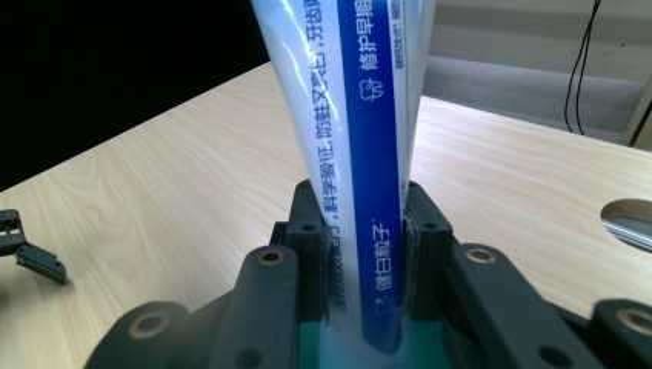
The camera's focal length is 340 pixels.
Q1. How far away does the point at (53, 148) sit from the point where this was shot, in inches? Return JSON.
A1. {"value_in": 25.5}

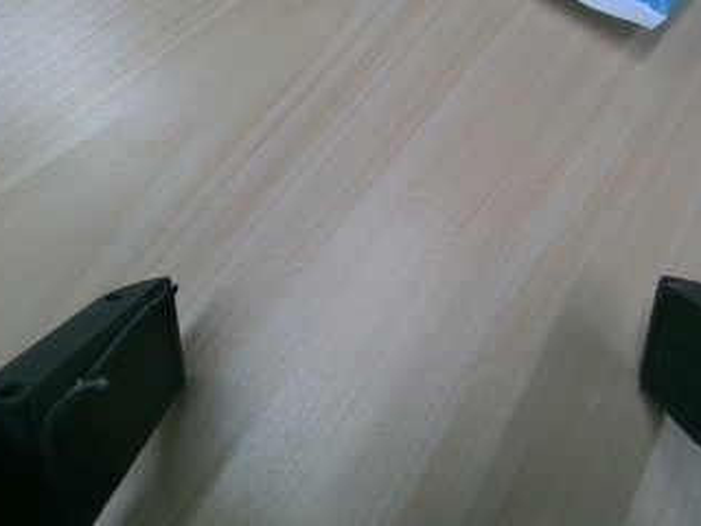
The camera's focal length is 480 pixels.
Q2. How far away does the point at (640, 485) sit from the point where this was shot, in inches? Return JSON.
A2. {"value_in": 3.7}

